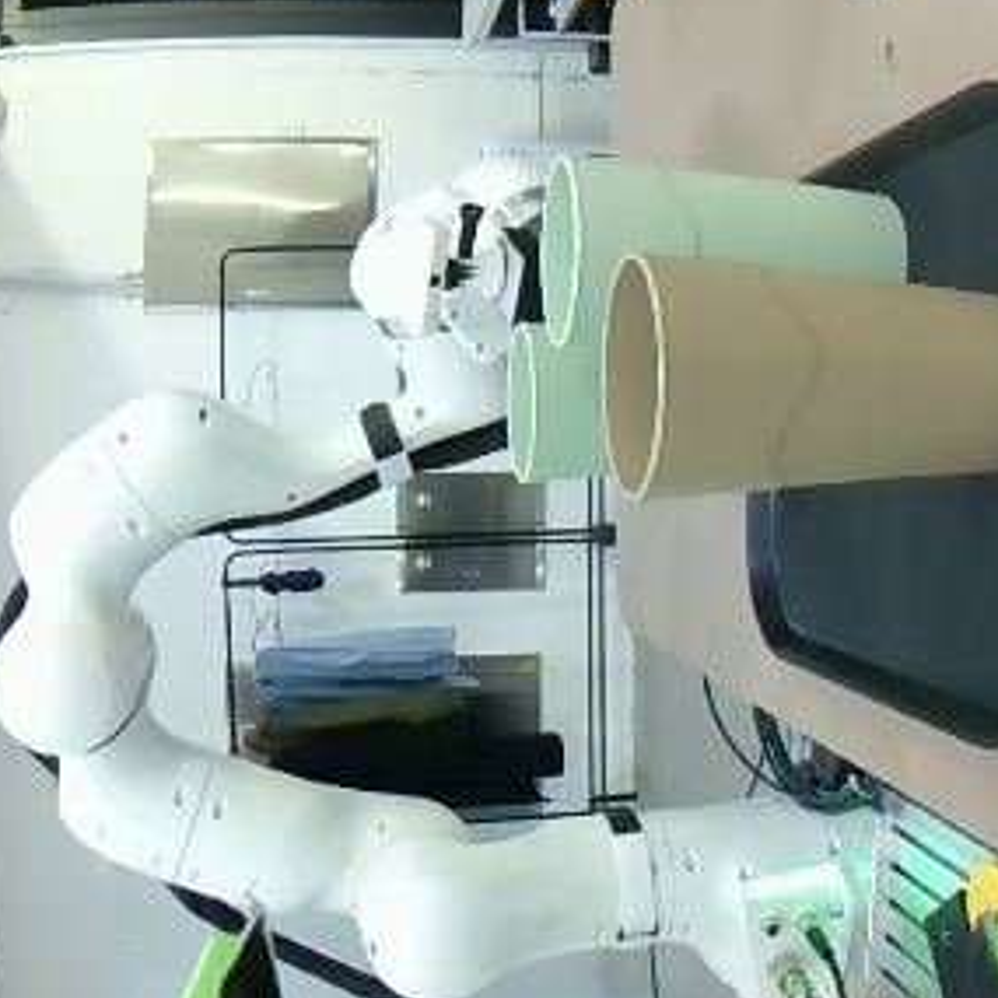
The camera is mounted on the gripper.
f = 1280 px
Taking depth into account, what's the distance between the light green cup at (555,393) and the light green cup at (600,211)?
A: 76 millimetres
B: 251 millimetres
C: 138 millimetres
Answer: C
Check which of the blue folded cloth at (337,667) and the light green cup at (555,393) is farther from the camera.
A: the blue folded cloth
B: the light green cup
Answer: A
